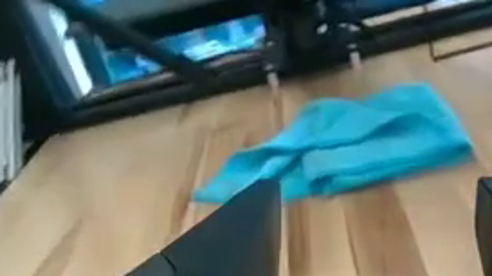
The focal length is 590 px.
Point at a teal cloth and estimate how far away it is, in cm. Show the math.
Position in the image: (361, 143)
Opposite edges: (218, 173), (453, 115)
Size in the image = sqrt((453 - 218)^2 + (173 - 115)^2) = 242 px
Actual size: about 21.9 cm
Depth = focal length * actual size / size in the image = 590 * 21.9 / 242 = 53.4 cm
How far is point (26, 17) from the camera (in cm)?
72.7
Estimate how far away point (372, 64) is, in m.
0.733
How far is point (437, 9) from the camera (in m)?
0.811
